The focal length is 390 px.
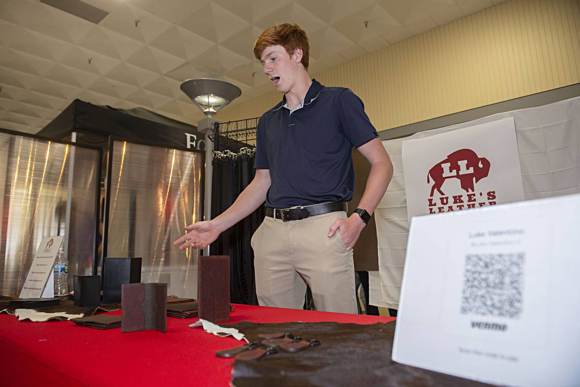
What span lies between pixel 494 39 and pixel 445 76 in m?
0.62

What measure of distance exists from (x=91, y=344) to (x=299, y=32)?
120 cm

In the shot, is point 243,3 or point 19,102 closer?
point 243,3

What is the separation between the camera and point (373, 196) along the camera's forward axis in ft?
4.08

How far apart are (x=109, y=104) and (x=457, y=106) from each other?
5.69m

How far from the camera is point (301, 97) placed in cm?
144

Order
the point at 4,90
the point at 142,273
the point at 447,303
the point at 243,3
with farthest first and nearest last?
the point at 4,90 > the point at 243,3 > the point at 142,273 > the point at 447,303

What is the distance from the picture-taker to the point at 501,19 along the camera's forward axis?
4.35 metres

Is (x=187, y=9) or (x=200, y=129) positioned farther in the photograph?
(x=187, y=9)

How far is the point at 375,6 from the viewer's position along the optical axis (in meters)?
4.38

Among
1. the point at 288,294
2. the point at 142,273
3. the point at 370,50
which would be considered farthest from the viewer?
the point at 370,50

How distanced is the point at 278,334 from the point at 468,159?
2484mm

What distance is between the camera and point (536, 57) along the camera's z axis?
4070 millimetres

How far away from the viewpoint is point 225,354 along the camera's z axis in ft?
1.68

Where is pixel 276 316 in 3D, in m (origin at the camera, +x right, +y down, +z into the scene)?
(-0.03, 0.28, 0.88)

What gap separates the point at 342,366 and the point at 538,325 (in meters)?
0.19

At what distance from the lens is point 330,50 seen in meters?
5.32

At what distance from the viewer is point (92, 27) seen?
15.8 ft

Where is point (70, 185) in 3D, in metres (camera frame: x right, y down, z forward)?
(-1.78, -0.06, 3.14)

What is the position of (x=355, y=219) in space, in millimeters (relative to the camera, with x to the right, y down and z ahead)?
(199, 79, 1182)

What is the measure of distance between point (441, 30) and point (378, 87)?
1.01 m

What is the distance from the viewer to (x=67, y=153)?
10.2ft

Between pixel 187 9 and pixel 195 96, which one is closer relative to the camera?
pixel 195 96
